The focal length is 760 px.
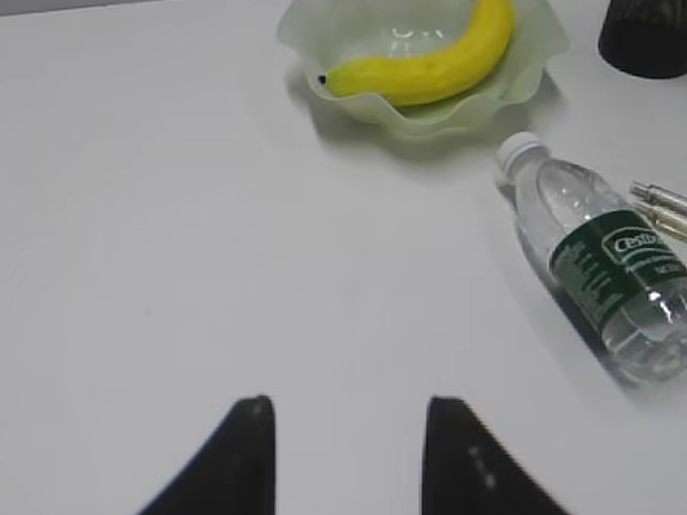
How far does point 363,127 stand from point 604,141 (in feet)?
0.573

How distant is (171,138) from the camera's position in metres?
0.551

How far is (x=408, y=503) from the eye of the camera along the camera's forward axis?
14.48 inches

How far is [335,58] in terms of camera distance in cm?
60.2

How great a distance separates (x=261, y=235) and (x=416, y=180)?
116 mm

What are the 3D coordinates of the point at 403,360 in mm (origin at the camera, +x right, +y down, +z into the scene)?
(33, 57, 423)

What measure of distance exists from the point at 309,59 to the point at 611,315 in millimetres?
292

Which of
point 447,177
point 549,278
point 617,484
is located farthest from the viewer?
point 447,177

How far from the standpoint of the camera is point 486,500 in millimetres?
87

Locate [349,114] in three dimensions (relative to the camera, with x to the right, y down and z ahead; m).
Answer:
(0.005, -0.108, 0.570)

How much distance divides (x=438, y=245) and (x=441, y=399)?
115 mm

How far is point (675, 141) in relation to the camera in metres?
0.560

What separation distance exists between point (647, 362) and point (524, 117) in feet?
0.774

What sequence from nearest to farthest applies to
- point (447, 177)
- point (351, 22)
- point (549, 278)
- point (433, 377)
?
point (433, 377), point (549, 278), point (447, 177), point (351, 22)

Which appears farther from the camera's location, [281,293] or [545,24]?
[545,24]

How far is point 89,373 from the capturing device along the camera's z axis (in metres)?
0.413

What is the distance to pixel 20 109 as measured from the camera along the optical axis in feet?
1.875

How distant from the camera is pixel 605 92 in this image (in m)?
0.600

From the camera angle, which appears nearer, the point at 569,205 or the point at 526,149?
the point at 569,205

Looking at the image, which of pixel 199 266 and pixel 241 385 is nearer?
pixel 241 385

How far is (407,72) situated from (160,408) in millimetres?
293

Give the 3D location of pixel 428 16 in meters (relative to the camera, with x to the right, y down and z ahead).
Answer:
(0.071, -0.201, 0.635)

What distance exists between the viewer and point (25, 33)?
0.641 meters
